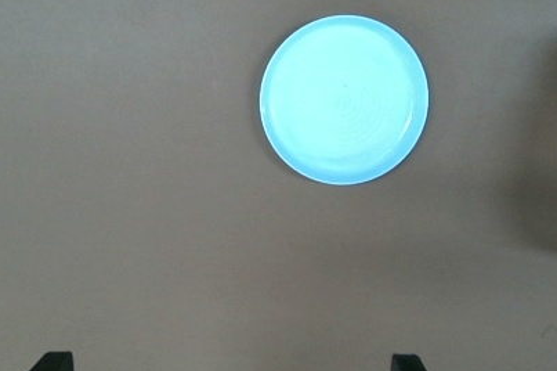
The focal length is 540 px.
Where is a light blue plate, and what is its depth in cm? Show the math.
Position in the image: (346, 98)
Edge pixels: (344, 15), (344, 184)
Size in the image = 184 − 15 = 169 px
True size ≈ 18.7 cm
Distance from the camera = focal length × true size ÷ size in the image = 540 × 18.7 ÷ 169 = 59.8 cm
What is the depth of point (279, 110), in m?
0.608
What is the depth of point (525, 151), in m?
0.614
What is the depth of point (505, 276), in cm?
64.0
